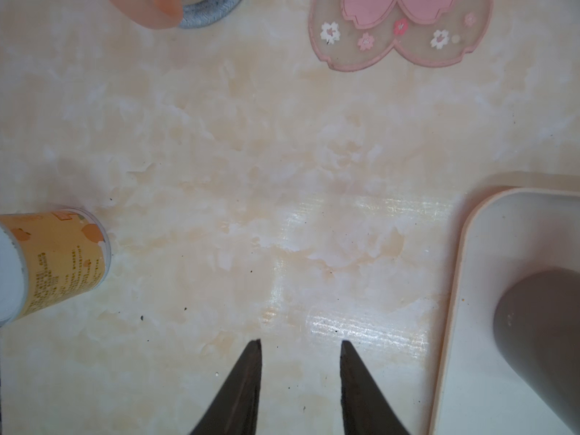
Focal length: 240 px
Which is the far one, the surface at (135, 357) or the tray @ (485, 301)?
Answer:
the surface at (135, 357)
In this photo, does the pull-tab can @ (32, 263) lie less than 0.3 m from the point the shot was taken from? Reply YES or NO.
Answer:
YES
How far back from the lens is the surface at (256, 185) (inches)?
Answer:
7.6 in
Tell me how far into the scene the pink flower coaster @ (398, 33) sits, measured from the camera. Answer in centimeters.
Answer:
16.3 cm
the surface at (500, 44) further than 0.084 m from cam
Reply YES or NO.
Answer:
YES
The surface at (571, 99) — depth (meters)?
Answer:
0.148 m
